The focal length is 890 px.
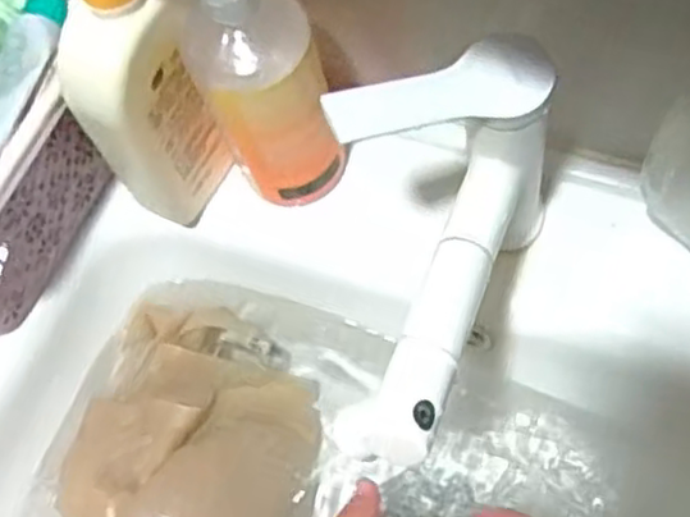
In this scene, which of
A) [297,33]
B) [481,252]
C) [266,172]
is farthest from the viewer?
[266,172]

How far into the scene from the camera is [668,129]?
0.483 m

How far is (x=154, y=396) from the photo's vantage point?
0.596 metres

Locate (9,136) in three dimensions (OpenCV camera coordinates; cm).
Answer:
(-18.4, -6.7, 52.1)

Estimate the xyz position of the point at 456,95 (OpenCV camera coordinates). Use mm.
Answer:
(51, -73, 402)

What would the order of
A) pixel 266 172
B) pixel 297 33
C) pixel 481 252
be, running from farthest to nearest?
pixel 266 172 → pixel 297 33 → pixel 481 252

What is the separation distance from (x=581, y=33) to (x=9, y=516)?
461 mm

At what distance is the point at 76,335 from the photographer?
0.604 m

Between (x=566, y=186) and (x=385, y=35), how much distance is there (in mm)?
148

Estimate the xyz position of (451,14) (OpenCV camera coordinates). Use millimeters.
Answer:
(67, -151, 558)

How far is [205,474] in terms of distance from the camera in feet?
1.878

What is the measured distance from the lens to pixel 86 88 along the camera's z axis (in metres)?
0.487

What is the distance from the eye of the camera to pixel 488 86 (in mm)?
402

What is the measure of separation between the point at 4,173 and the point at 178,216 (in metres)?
0.115

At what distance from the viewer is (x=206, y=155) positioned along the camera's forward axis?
1.890ft

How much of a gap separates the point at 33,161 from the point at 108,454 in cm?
18.1

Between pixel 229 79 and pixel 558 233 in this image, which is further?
pixel 558 233

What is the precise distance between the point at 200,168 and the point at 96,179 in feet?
0.238

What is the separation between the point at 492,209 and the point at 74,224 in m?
0.287

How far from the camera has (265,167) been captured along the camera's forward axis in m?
0.550

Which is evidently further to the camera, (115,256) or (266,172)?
(115,256)

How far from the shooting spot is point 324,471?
58.4cm

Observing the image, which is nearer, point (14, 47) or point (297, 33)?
point (297, 33)
